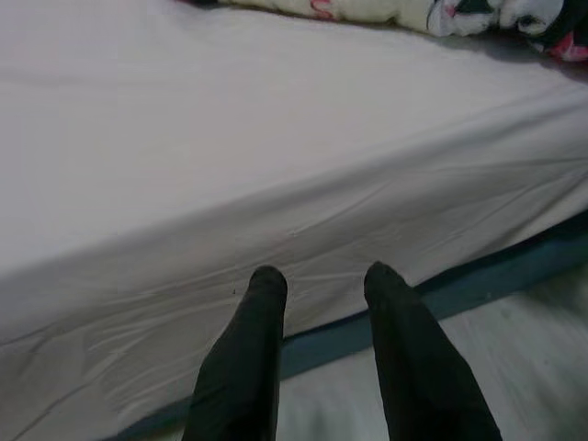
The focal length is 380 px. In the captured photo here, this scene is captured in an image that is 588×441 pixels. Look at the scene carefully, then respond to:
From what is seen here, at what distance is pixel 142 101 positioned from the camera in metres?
0.302

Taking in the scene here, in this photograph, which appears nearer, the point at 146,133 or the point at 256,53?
the point at 146,133

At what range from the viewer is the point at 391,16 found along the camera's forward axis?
34.0 cm

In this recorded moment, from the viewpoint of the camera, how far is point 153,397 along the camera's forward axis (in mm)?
353

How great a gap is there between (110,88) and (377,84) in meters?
0.222

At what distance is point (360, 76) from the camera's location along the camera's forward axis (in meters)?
0.312

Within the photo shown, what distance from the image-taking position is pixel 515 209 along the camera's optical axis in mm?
346

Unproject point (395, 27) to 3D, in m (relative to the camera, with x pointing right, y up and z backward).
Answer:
(0.087, 0.179, -0.347)

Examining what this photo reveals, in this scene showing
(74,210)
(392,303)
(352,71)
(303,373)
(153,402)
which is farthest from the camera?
(303,373)

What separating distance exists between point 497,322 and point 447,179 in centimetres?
45.7

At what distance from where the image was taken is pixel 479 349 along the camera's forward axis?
0.608m

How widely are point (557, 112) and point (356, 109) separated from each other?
0.159m

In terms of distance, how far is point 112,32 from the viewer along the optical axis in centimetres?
36.6

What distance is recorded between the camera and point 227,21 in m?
0.367

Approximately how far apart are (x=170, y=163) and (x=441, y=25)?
256 millimetres

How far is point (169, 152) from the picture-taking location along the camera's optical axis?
0.883ft

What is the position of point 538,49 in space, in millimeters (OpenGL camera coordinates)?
(198, 143, -312)

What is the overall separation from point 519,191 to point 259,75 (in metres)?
0.245

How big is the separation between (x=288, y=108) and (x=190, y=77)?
9.4cm

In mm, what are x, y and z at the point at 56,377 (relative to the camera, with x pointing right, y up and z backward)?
(-185, -119, -282)

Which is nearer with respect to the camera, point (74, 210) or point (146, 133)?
point (74, 210)

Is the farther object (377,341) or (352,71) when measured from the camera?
(352,71)

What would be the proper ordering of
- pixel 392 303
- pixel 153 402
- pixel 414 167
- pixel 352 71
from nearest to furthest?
pixel 392 303 → pixel 414 167 → pixel 352 71 → pixel 153 402
